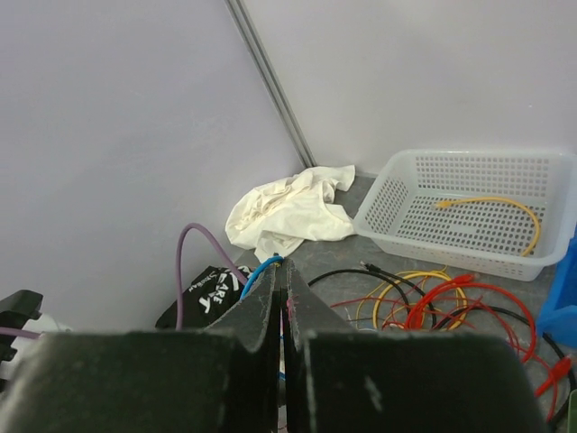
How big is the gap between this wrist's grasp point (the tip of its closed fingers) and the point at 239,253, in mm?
841

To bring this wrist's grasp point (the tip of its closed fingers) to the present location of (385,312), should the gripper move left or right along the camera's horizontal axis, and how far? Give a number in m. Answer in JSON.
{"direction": "right", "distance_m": 0.186}

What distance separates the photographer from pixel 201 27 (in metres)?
0.82

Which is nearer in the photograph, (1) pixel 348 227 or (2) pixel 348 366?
(2) pixel 348 366

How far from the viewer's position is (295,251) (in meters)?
0.88

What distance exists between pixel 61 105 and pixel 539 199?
93.7 centimetres

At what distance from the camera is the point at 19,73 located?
612 millimetres

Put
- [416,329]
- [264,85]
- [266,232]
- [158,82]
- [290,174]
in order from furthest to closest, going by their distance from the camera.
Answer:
[290,174], [264,85], [266,232], [158,82], [416,329]

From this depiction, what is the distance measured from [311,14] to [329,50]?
8.1cm

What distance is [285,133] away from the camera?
1063 millimetres

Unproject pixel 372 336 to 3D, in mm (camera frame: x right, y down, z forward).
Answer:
(8, 12, 34)

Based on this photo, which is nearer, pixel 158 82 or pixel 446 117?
pixel 446 117

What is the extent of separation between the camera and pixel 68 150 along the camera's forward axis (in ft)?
2.25

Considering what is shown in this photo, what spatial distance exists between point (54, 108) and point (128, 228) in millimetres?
283

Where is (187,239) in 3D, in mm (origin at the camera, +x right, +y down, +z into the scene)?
(-258, 57, 912)

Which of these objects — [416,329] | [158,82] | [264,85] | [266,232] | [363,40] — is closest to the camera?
[416,329]

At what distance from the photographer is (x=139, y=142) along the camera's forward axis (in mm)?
778

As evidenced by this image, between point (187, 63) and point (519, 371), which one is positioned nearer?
point (519, 371)

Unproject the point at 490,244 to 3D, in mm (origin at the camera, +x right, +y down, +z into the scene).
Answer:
(385, 52, 659)

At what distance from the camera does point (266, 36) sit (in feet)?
2.88

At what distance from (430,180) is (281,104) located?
0.46 m

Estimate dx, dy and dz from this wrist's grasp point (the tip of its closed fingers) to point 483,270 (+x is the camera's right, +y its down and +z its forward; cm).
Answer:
(34.5, 7.1, 45.9)

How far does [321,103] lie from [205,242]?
1.580 ft

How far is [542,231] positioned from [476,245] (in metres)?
0.11

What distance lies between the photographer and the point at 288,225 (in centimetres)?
87.5

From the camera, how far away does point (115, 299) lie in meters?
0.82

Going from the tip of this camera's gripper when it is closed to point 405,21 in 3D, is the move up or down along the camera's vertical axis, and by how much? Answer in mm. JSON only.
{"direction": "up", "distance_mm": 378}
